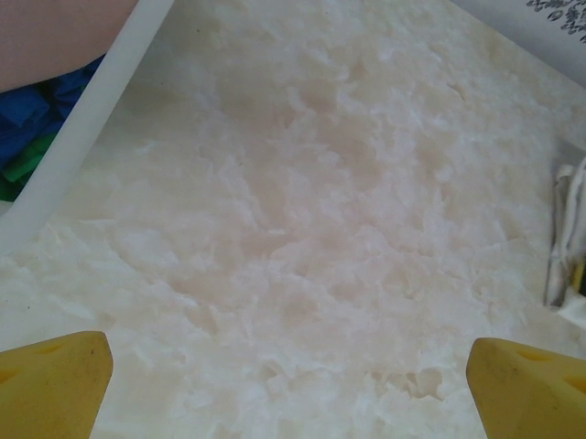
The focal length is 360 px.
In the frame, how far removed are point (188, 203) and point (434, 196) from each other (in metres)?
0.240

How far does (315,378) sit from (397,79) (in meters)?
0.299

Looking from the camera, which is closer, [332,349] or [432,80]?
[332,349]

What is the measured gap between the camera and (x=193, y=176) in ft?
0.904

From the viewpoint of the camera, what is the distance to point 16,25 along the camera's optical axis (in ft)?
0.554

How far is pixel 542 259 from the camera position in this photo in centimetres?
40.3

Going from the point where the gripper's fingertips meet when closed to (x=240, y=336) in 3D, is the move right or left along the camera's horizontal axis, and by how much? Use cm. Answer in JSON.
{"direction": "left", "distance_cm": 3.5}

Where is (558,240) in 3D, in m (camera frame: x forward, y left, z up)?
(0.419, -0.319, -0.021)

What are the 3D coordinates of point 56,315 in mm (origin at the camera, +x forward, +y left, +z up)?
(228, 147, -60)

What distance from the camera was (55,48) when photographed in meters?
0.177

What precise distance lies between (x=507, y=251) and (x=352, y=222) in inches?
7.64

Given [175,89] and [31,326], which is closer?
[31,326]

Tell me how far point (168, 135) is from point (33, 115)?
0.094m

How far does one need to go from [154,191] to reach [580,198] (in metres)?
0.502

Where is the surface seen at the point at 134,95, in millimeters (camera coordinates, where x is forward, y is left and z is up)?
(270, 115, 96)

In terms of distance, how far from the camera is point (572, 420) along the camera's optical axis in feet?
0.202

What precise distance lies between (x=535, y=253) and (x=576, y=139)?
0.188 m

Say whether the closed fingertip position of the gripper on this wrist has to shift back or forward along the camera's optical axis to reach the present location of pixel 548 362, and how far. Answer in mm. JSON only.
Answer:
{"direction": "back", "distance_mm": 19}

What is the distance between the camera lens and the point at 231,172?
28.7 cm

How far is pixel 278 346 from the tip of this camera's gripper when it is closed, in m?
0.193

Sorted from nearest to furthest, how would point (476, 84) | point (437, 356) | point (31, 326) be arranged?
point (31, 326)
point (437, 356)
point (476, 84)

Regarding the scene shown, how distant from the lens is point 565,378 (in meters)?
0.069

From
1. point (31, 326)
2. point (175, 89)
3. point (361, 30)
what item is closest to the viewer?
point (31, 326)

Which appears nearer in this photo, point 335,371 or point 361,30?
point 335,371

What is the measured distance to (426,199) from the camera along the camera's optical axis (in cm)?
35.6

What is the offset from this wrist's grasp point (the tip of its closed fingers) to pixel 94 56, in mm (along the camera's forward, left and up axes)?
(95, 102, 122)

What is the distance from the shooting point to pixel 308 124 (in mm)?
321
